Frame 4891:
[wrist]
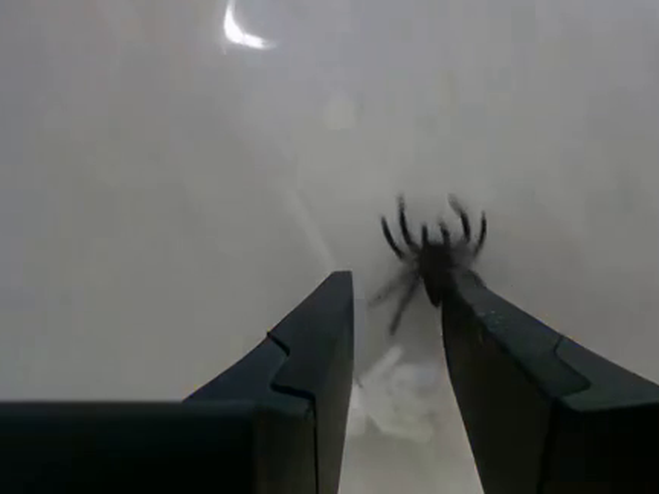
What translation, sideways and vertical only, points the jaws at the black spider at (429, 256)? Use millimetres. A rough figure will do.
right 6 / up 5
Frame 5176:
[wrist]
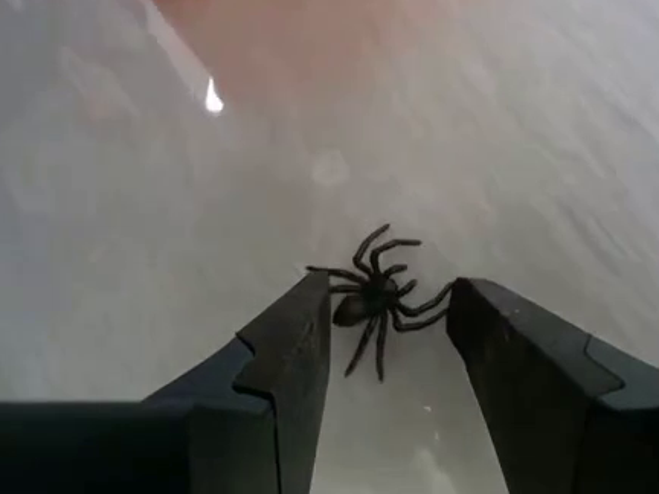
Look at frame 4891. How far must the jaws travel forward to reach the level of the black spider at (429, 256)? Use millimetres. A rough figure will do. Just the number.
14
